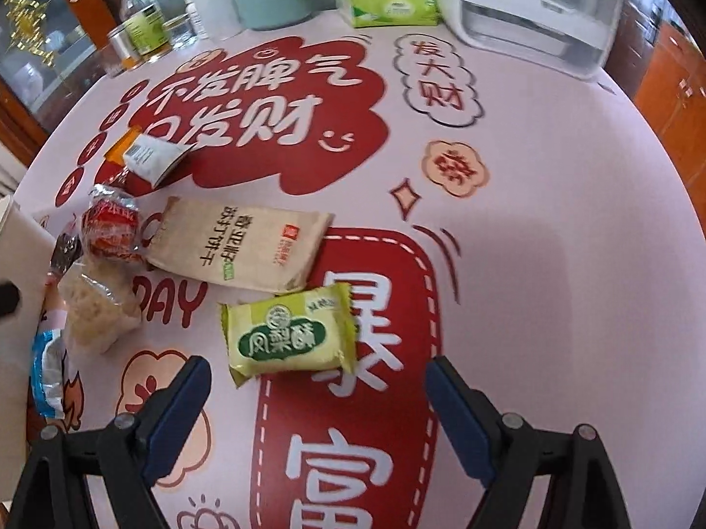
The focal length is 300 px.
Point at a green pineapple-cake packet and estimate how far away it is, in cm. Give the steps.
Pixel: (290, 334)
Edge pixels: (226, 343), (356, 327)
Apparent span = √((356 − 226)² + (343 − 327)²) = 131 px
True span ≈ 6.9 cm
Depth = focal length × true span / apparent span = 300 × 6.9 / 131 = 15.8 cm
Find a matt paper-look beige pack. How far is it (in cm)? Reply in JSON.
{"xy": [239, 243], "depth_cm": 17.5}
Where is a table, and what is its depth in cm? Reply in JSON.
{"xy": [536, 258], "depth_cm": 15.7}
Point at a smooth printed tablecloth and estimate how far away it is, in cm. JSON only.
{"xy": [536, 282], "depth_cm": 15.1}
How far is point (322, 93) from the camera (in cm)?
24.8
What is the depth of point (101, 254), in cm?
17.0
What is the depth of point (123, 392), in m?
0.16
